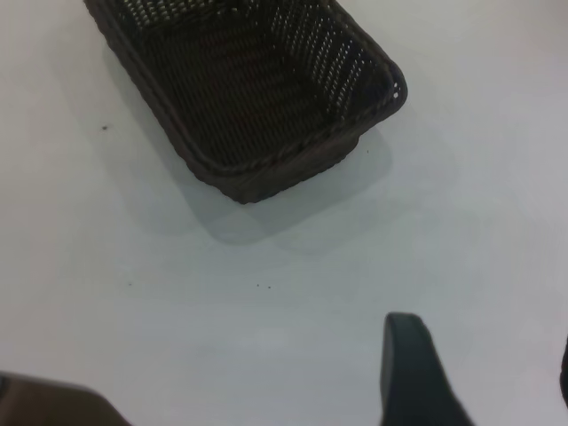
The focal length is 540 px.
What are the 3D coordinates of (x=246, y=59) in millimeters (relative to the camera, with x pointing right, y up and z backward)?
(-35, 167, -574)

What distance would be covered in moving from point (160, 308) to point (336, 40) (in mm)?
281

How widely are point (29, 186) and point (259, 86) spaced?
24.2cm

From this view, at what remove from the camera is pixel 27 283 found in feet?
1.499

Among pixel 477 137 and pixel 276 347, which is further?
pixel 477 137

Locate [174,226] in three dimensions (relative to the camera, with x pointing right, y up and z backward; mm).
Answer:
(-95, -8, -489)

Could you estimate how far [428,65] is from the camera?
60.3 cm

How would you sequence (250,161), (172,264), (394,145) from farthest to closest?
(394,145) > (172,264) > (250,161)

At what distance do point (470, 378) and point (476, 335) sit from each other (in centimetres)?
3.6

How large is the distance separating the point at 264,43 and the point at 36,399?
406 millimetres

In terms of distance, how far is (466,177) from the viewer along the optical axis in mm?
527

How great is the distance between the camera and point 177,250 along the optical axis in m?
0.477

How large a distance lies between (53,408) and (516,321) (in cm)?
37.3

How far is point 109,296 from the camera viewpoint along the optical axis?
0.454 m

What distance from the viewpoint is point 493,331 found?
0.450 meters

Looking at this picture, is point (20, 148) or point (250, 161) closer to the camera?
point (250, 161)

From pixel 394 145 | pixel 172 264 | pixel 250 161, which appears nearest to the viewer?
pixel 250 161

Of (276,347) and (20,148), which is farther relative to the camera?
(20,148)

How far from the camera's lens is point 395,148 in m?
0.543

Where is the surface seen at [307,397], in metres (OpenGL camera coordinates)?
(0.022, -0.139, -0.418)

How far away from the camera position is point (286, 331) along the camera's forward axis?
444 millimetres

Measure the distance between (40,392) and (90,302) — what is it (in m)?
0.077

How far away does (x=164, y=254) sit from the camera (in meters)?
0.475
